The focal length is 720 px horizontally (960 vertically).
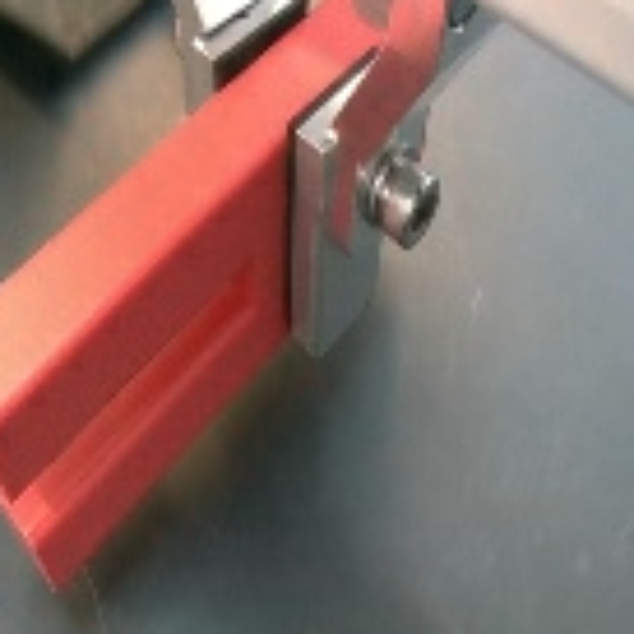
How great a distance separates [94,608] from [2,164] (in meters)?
0.10

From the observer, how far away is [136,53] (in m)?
0.21

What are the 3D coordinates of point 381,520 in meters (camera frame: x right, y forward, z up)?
(0.013, 0.147, -0.031)

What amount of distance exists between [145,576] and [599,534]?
91 mm

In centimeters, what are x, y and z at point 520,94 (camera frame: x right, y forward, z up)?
(5.6, 20.9, 4.5)

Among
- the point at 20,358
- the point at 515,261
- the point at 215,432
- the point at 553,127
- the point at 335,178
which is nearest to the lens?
the point at 20,358

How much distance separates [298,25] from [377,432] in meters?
0.06

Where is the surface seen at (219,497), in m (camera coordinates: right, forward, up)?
(-0.020, 0.147, -0.028)

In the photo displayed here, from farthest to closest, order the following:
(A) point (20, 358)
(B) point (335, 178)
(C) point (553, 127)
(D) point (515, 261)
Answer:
1. (C) point (553, 127)
2. (D) point (515, 261)
3. (B) point (335, 178)
4. (A) point (20, 358)

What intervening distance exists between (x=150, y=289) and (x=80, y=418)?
0.75 inches

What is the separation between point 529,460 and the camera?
155 mm

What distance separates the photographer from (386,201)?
0.13 m

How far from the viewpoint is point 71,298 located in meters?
0.11

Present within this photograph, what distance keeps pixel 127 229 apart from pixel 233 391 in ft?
0.14

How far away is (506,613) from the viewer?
0.456 ft

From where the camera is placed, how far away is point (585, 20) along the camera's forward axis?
0.07 m

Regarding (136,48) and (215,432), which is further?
(136,48)

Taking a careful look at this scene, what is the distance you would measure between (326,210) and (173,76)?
9.6 centimetres

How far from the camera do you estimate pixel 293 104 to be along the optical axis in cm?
12.9

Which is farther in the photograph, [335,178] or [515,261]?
[515,261]

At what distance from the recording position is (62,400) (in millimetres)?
106

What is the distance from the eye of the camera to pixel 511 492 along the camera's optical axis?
151 millimetres
